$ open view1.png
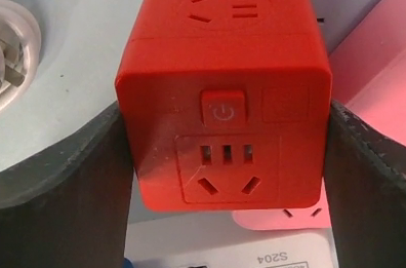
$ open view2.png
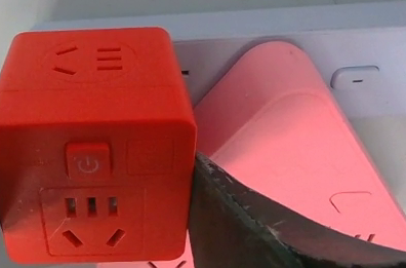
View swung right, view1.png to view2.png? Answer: Yes
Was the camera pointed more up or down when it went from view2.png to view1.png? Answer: Down
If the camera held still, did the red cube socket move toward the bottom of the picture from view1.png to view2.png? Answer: Yes
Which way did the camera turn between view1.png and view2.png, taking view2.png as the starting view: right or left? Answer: Left
